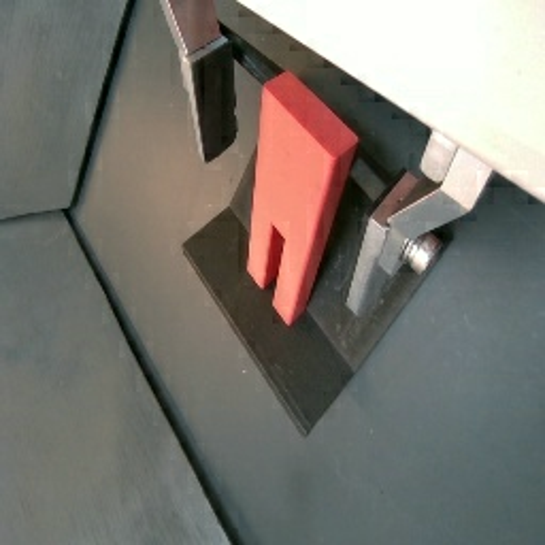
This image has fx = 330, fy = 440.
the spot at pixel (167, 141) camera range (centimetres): 27.6
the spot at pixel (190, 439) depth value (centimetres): 28.5
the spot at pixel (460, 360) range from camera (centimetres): 17.0
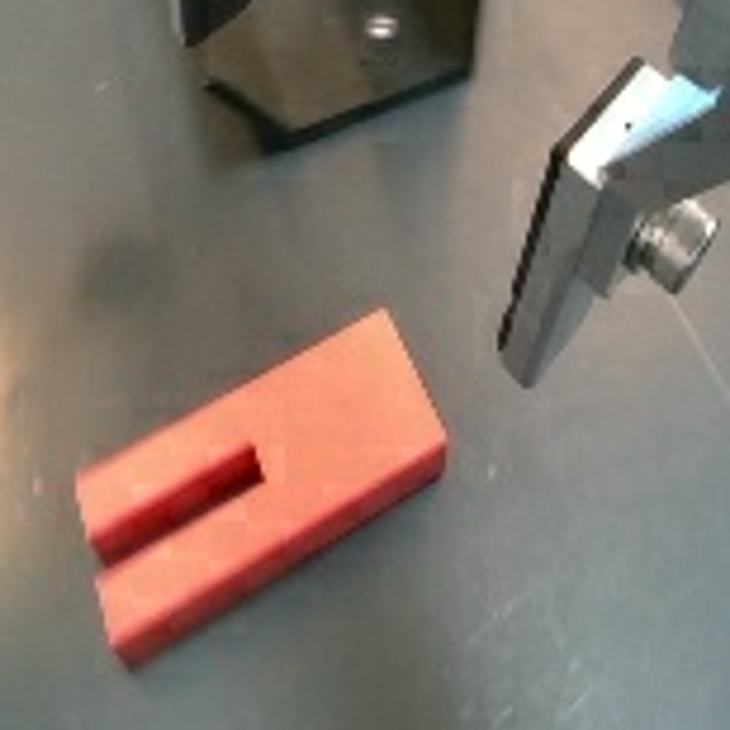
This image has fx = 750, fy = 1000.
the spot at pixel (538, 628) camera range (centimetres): 21.0
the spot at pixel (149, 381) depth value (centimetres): 24.0
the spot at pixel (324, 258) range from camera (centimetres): 26.0
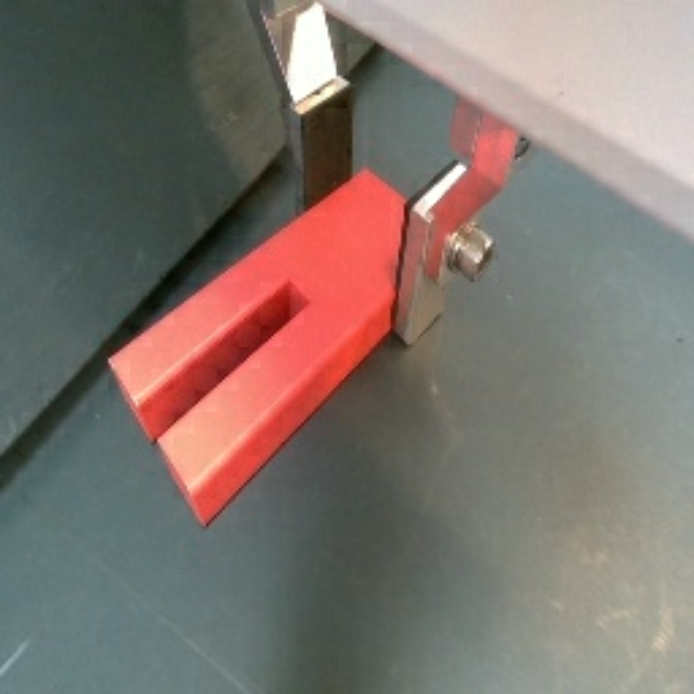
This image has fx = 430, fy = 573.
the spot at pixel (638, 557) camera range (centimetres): 10.8
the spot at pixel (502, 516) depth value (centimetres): 11.2
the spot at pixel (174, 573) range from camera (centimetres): 10.1
